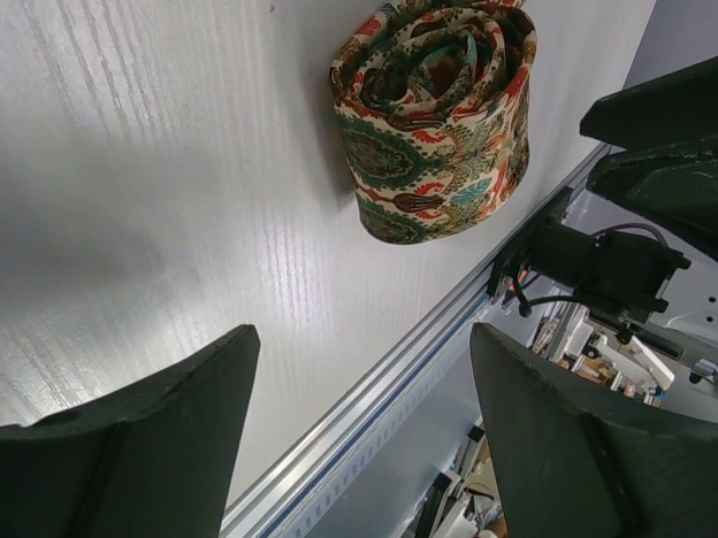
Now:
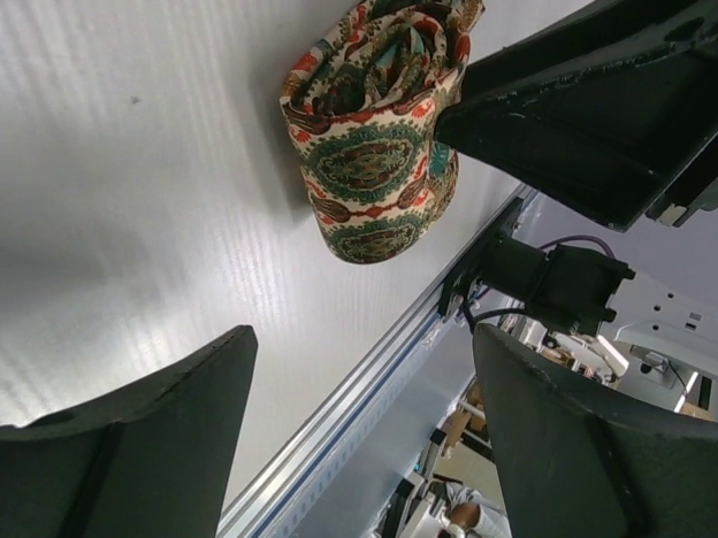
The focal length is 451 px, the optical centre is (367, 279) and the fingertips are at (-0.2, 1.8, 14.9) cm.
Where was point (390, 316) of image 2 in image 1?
[431, 300]
